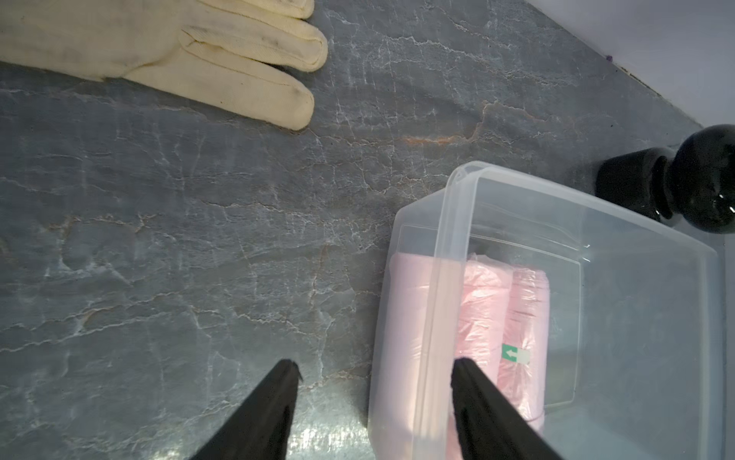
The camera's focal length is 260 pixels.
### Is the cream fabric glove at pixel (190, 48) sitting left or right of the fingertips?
left

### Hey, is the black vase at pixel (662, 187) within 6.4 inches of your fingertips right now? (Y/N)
N

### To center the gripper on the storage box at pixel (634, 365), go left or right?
right

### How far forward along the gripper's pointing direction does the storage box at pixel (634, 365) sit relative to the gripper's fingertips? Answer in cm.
~16.2 centimeters

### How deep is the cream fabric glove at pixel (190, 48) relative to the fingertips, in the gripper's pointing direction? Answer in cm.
~12.1 centimeters

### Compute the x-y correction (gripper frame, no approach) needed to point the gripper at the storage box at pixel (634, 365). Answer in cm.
right 34.8 centimeters, then down 21.5 centimeters

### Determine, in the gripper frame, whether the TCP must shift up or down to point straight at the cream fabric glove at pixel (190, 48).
up

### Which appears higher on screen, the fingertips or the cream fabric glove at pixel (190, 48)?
the cream fabric glove at pixel (190, 48)

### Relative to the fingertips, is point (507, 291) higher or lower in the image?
higher

